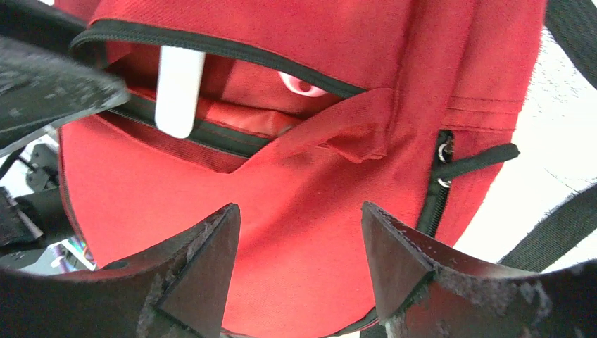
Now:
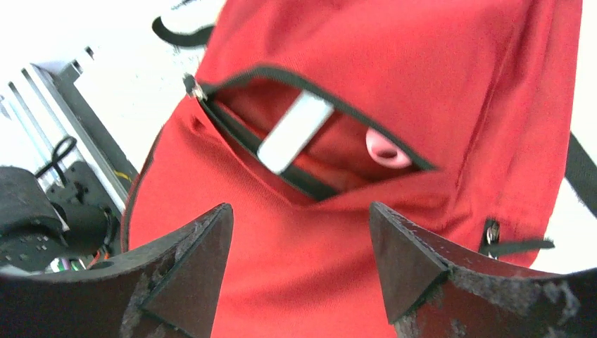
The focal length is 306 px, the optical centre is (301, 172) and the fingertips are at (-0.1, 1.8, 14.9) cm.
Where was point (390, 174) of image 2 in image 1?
[319, 105]
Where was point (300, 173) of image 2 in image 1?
[215, 129]
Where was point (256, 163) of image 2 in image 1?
[157, 133]
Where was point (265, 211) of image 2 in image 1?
[191, 180]
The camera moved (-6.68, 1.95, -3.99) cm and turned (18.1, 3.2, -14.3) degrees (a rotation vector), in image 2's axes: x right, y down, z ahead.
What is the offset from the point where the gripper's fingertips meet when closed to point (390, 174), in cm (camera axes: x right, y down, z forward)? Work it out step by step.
Match in image 1: (319, 105)
Lens distortion: small
Without the rotation = (319, 105) rotated by (-18.1, -3.2, 14.3) degrees = (305, 206)
Disparity in x = 305 - 390 = -85 px
Pixels from centre = 305 - 301 = 4 px
Depth = (focal length * move right - pixels from centre * move ahead) / disparity = (306 * (-6.68) - 4 * (-3.99)) / (-85) = (-2044.08 - (-15.96)) / (-85) = -2028.12 / (-85) = 23.9 cm
Right of the camera = (x - centre x) * depth / focal length = (390 - 301) * 23.9 / 306 = 7.0 cm
Down from the camera = (y - centre y) * depth / focal length = (174 - 172) * 23.9 / 306 = 0.2 cm
Offset = (right, down, depth) - fingertips = (7.0, 0.2, 23.9) - (-0.1, 1.8, 14.9) = (7.1, -1.6, 9.0) cm
Between the fingers? no
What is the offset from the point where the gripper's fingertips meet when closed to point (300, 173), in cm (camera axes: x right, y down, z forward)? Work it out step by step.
Match in image 1: (215, 129)
Lens distortion: small
Without the rotation = (215, 129) rotated by (-18.1, -3.2, 14.3) degrees = (198, 203)
Disparity in x = 198 - 300 = -102 px
Pixels from centre = 198 - 301 = -103 px
Depth = (focal length * move right - pixels from centre * move ahead) / disparity = (306 * (-6.68) - (-103) * (-3.99)) / (-102) = (-2044.08 - 410.97) / (-102) = -2455.05 / (-102) = 24.1 cm
Right of the camera = (x - centre x) * depth / focal length = (300 - 301) * 24.1 / 306 = -0.1 cm
Down from the camera = (y - centre y) * depth / focal length = (173 - 172) * 24.1 / 306 = 0.1 cm
Offset = (right, down, depth) - fingertips = (-0.1, 0.1, 24.1) - (-0.1, 1.8, 14.9) = (0.0, -1.7, 9.2) cm
Between the fingers? no
